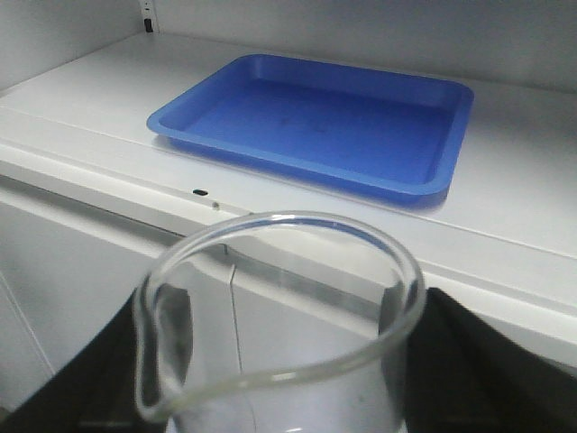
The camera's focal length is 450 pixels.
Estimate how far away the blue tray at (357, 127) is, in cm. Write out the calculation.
Physical span: about 32.6 cm
Edge pixels: (188, 89), (459, 150)
Apparent span = sqrt((459 - 188)^2 + (150 - 89)^2) = 278 px
Depth = focal length * physical span / apparent span = 450 * 32.6 / 278 = 52.8 cm
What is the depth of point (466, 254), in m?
0.371
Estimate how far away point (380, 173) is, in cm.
46.2
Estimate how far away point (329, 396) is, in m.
0.077
